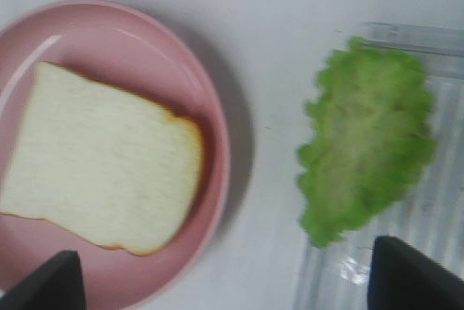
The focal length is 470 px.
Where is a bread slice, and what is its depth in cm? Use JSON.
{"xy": [106, 163], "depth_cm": 30.3}
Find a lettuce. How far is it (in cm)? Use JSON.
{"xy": [370, 148], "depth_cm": 26.6}
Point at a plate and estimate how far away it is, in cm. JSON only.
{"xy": [108, 41], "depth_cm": 31.6}
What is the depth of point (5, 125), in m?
0.341
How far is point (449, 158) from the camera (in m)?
0.281
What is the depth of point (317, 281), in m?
0.302
